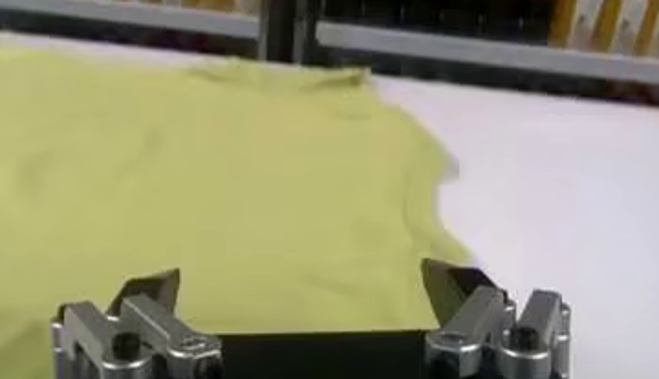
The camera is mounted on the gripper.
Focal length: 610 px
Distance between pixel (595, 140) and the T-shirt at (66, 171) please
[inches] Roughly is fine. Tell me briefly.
Between pixel (595, 140) and the T-shirt at (66, 171), the distance is 18 inches.

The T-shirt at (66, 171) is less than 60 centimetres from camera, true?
yes

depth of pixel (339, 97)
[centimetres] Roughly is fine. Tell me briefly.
The depth of pixel (339, 97) is 61 centimetres.

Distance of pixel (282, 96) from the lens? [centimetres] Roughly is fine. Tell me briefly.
From the lens, pixel (282, 96) is about 59 centimetres away.

